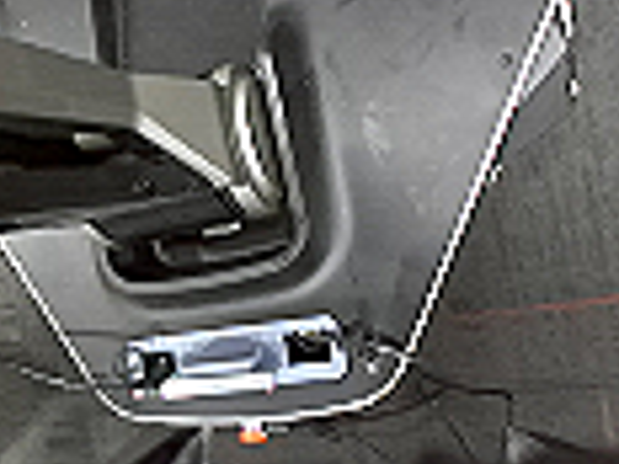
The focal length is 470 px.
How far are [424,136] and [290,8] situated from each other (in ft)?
0.55

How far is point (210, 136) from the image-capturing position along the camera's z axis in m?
0.35

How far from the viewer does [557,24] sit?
0.37 metres

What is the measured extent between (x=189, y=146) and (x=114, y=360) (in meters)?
0.27

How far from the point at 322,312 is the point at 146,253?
7.87 inches

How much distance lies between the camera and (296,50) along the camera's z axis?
418 mm

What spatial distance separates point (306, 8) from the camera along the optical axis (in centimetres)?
41.6

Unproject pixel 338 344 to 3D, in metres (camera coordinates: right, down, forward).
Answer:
(0.025, 0.098, 0.411)

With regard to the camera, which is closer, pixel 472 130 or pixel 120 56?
pixel 472 130

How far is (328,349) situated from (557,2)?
33.0 centimetres

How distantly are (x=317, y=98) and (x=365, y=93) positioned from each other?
42 mm

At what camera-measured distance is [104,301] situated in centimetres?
48.6

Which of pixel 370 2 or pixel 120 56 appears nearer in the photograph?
pixel 370 2

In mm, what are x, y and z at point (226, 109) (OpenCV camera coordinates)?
(-66, -98, 366)

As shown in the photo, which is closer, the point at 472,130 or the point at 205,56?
the point at 472,130

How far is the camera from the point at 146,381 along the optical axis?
452 millimetres

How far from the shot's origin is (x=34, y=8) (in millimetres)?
498

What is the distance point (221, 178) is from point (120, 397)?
0.914 feet

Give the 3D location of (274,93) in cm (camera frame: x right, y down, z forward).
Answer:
(-3.1, -12.1, 40.4)

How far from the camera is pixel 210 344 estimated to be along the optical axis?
0.45 m

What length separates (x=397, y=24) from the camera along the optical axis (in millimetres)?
395
